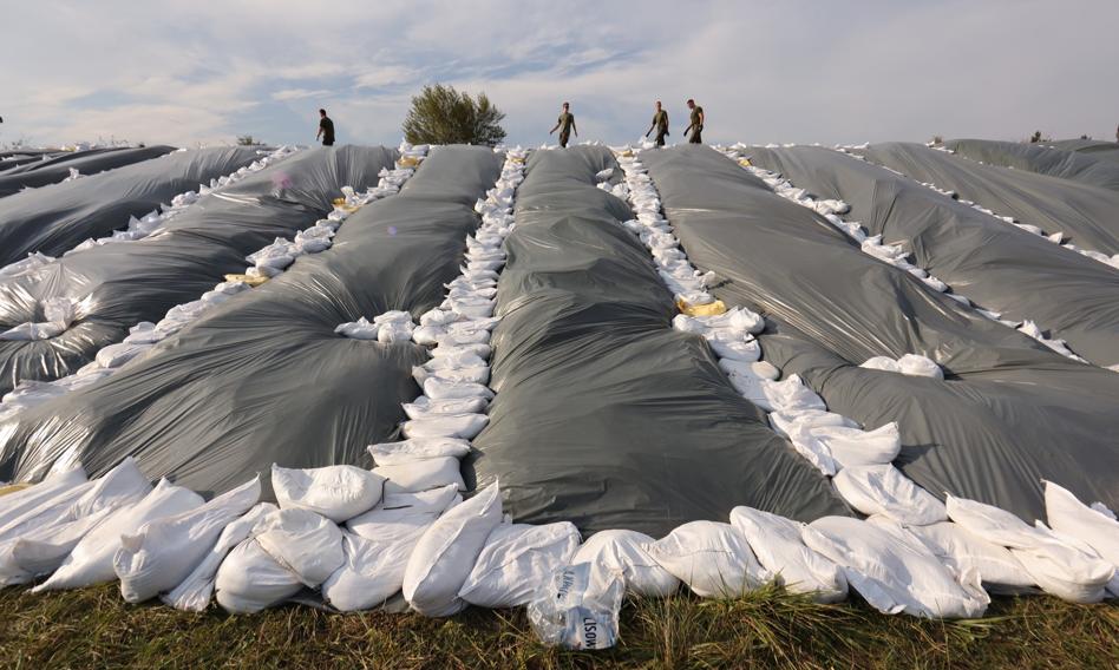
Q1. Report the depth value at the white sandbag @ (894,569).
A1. 1.8 m

